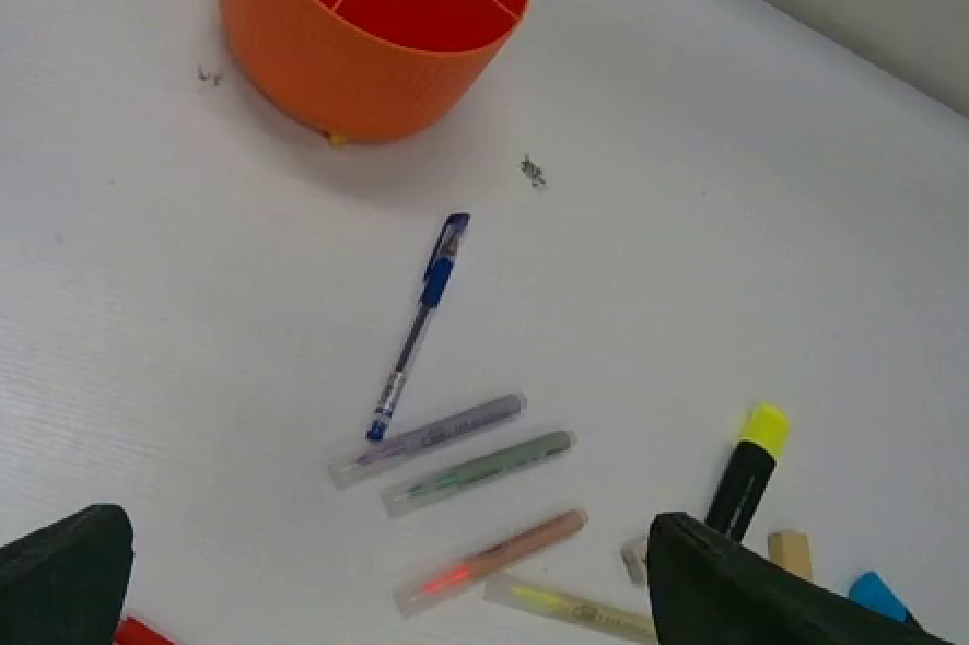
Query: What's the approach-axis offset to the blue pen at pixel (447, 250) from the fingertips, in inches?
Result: 11.6 in
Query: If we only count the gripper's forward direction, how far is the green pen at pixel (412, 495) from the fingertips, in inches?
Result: 6.4 in
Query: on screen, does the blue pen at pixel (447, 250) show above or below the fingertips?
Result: above
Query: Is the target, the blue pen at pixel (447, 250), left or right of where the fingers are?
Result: right
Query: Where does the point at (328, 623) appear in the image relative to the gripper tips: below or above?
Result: below
